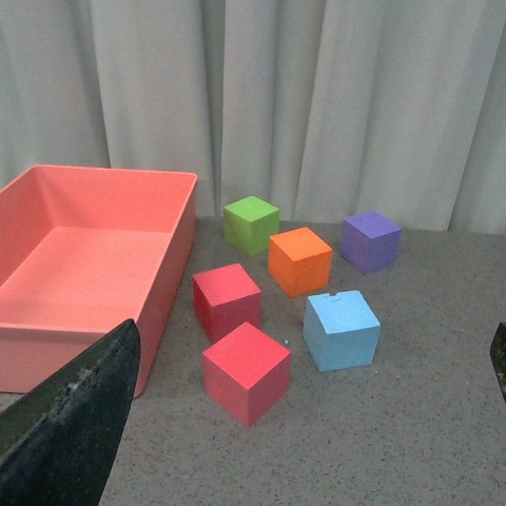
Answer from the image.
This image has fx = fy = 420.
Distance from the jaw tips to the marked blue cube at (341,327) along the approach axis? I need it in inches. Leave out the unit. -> 9.9
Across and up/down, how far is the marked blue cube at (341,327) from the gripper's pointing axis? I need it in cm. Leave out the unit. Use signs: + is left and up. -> (-5.8, -20.3)
